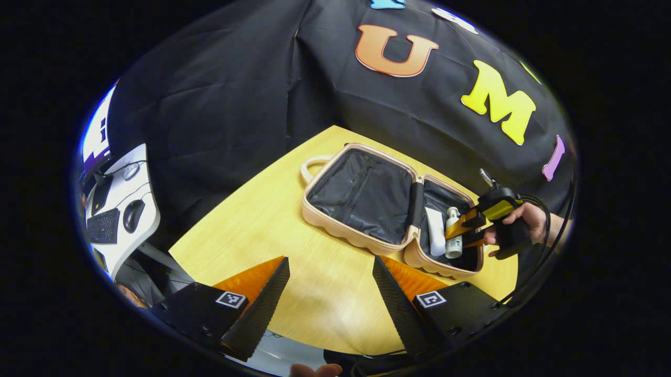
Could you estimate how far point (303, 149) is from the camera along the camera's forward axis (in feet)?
1.688

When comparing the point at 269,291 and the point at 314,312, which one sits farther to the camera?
the point at 314,312

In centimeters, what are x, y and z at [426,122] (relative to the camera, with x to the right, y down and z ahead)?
(34.1, -28.6, 50.1)

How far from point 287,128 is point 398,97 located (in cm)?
48.5

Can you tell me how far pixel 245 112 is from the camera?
19.97 inches

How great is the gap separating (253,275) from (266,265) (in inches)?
0.76

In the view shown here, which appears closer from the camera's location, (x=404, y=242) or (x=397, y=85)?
(x=404, y=242)

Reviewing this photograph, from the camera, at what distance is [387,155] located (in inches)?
18.29

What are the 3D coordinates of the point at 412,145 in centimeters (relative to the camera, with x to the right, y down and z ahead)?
(31.3, -20.3, 59.6)

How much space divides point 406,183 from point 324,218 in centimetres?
26.2

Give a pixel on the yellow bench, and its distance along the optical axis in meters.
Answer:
(272,220), 0.324 meters

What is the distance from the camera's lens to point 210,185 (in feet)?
2.032

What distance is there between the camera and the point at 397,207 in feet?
1.193

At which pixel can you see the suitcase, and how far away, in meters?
(335, 230), 0.308 meters

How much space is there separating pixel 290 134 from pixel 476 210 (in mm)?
761

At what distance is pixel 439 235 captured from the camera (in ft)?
1.095

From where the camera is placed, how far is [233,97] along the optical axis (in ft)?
1.385

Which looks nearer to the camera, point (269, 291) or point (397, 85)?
point (269, 291)

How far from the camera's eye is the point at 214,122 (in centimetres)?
44.2
